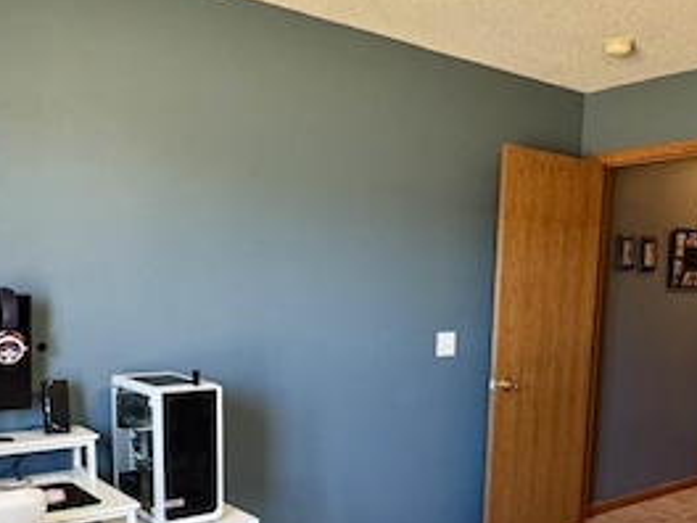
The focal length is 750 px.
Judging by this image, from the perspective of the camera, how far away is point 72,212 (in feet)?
8.54

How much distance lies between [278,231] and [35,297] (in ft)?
3.24

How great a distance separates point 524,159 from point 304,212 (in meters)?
1.18

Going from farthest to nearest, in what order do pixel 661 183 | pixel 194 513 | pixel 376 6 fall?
1. pixel 661 183
2. pixel 376 6
3. pixel 194 513

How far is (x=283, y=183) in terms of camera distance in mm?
3112

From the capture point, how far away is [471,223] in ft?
12.3

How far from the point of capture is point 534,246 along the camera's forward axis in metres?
3.75

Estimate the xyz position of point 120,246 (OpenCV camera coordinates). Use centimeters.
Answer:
(-81, -3, 269)

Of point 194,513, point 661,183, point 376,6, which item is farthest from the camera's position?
point 661,183

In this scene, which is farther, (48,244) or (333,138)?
(333,138)

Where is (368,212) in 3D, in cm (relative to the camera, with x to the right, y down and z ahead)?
(9, -19, 337)

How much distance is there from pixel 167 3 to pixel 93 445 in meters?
1.56

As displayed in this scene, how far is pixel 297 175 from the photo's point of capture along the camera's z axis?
315 centimetres

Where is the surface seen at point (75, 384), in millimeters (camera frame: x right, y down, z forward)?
(-949, 437, 2556)

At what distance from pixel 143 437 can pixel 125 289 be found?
1.85ft

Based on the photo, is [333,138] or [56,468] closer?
[56,468]

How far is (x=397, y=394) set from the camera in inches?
136

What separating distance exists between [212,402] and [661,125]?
2752 millimetres

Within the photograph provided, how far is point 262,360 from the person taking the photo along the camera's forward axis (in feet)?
9.92

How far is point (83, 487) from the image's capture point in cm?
230

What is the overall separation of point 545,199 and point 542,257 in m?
0.28

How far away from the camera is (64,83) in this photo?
2615 millimetres

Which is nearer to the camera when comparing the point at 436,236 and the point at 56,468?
the point at 56,468
